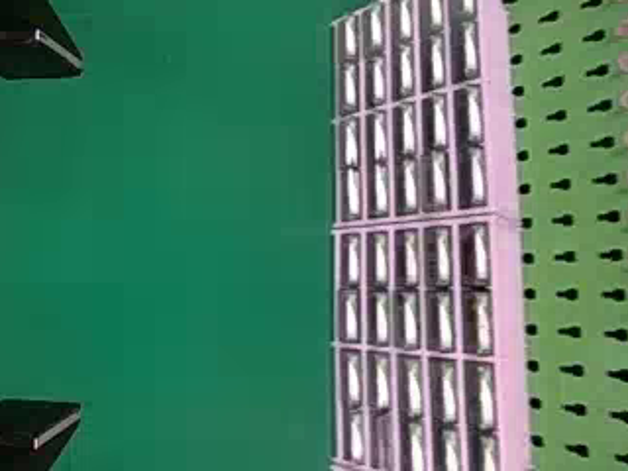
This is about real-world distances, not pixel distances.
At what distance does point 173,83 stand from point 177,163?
0.082m

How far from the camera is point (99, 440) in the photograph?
1.092 feet

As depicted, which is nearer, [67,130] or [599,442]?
[67,130]

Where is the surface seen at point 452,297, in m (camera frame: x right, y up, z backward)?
(0.164, -0.074, -0.514)

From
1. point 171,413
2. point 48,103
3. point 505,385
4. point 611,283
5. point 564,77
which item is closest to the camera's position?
point 48,103

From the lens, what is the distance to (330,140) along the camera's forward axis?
63.1cm

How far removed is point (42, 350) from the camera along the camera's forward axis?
306 millimetres

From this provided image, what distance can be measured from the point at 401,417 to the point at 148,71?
49.0cm

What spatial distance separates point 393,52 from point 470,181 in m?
0.221

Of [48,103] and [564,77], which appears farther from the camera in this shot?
[564,77]

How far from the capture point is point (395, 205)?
1.875ft

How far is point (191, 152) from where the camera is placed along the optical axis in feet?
1.414

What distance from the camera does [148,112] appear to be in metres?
0.395

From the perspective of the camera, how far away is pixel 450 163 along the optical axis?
0.534 meters

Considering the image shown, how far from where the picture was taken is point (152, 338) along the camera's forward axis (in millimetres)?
379

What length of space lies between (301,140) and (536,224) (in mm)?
350

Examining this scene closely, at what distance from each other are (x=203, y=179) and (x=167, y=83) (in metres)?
0.101

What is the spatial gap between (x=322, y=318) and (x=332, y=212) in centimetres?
15.3

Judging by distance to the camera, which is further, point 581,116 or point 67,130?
point 581,116

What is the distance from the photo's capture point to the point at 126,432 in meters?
0.352

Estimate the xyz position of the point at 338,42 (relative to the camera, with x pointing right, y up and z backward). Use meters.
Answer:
(0.036, 0.295, -0.650)

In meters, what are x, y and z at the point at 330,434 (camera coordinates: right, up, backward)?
(0.022, -0.273, -0.579)

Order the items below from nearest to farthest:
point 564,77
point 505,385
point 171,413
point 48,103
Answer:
point 48,103, point 171,413, point 505,385, point 564,77
